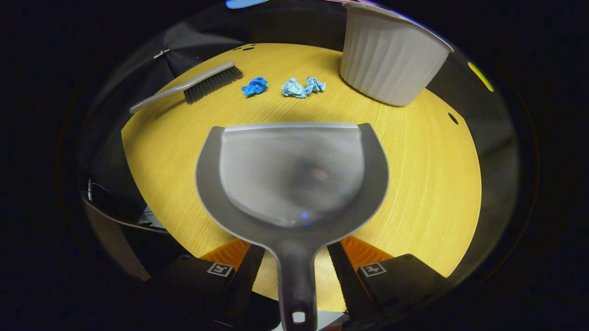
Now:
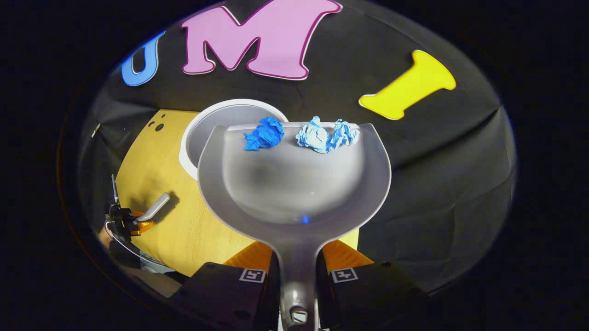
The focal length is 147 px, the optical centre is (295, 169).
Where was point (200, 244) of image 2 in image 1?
hidden
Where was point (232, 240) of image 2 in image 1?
hidden
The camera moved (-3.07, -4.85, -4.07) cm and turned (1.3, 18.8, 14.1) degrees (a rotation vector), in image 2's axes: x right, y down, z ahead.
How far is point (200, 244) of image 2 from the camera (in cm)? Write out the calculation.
Same point in image 1: hidden, so can't triangulate
Depth by eye: about 28.3 cm
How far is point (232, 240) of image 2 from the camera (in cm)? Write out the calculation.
Same point in image 1: hidden, so can't triangulate
Depth by eye: about 31.6 cm
